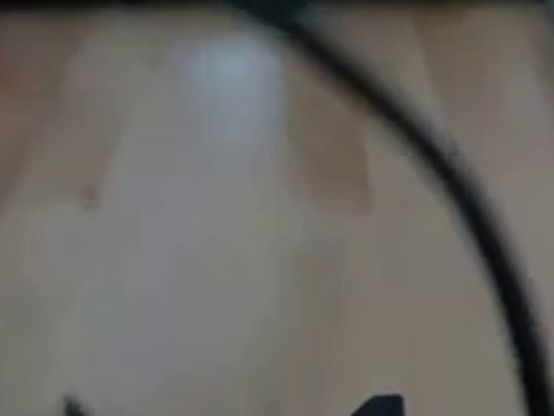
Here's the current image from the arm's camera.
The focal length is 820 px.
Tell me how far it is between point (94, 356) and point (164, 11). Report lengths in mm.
332 mm
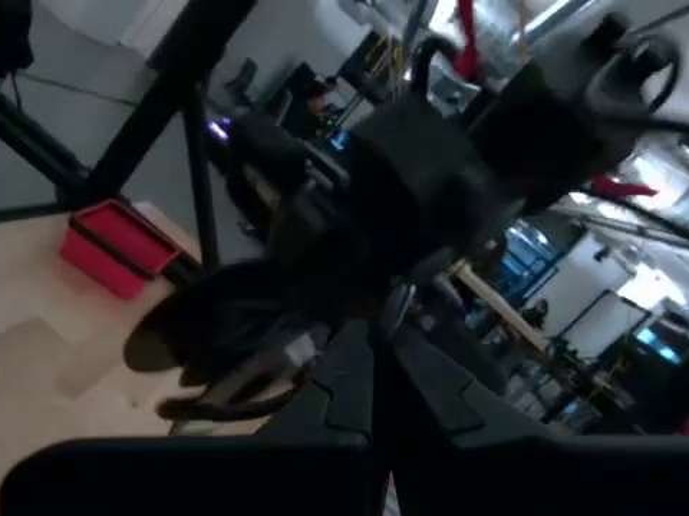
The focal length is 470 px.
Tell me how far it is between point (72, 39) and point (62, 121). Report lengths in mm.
1962 mm
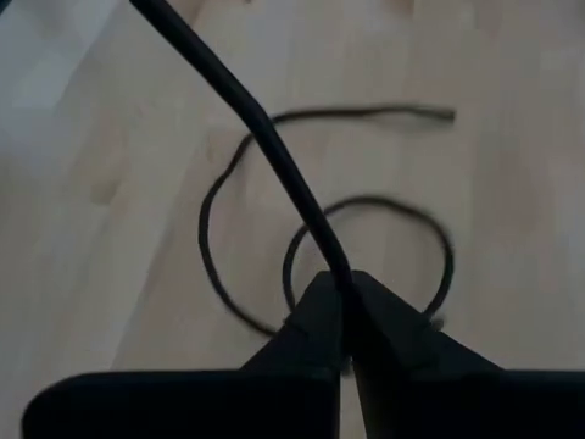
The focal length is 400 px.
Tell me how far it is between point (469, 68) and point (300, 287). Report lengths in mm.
178 mm
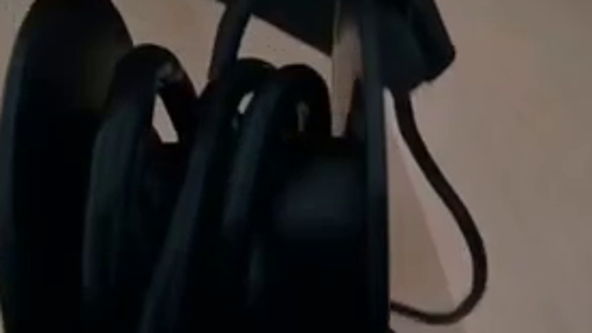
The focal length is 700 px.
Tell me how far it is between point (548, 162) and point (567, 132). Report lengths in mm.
20 mm
